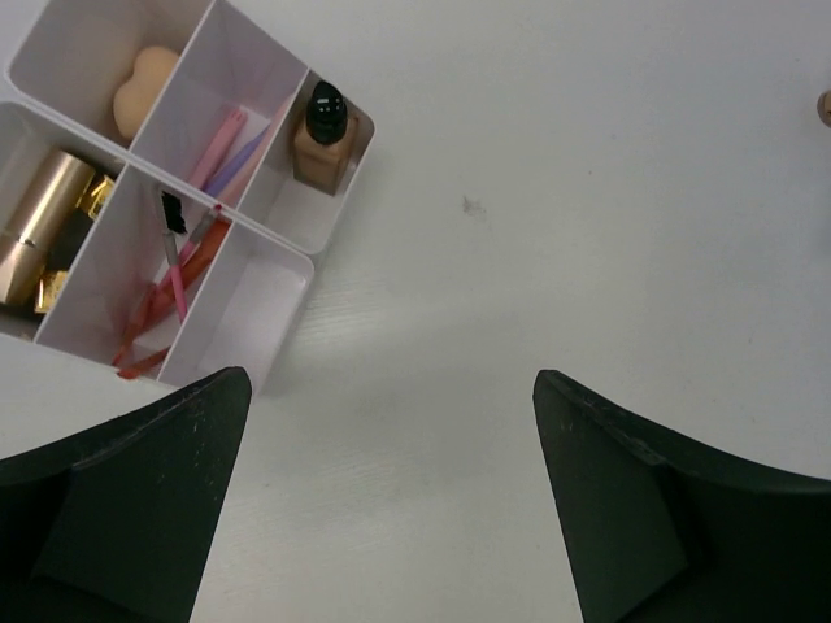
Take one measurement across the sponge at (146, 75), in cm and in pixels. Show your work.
True size ≈ 5.2 cm
Edge pixels: (117, 128), (163, 47)
Apparent size = √((163 - 117)² + (128 - 47)²) = 93 px
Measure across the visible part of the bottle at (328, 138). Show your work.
True size ≈ 3.4 cm
Edge pixels: (299, 127), (354, 148)
Apparent size = √((354 - 299)² + (148 - 127)²) = 59 px
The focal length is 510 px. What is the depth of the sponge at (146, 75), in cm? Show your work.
Distance from the camera = focal length · true size / apparent size = 510 · 5.2 / 93 = 28.5 cm
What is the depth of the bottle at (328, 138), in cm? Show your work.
Distance from the camera = focal length · true size / apparent size = 510 · 3.4 / 59 = 29.4 cm
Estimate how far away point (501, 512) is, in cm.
38.0
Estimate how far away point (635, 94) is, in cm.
42.0
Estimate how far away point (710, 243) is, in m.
0.428
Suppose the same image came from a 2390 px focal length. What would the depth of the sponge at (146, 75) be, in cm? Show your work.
Distance from the camera = focal length · true size / apparent size = 2390 · 5.2 / 93 = 133.6 cm
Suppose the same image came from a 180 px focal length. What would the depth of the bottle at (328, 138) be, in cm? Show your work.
Distance from the camera = focal length · true size / apparent size = 180 · 3.4 / 59 = 10.4 cm
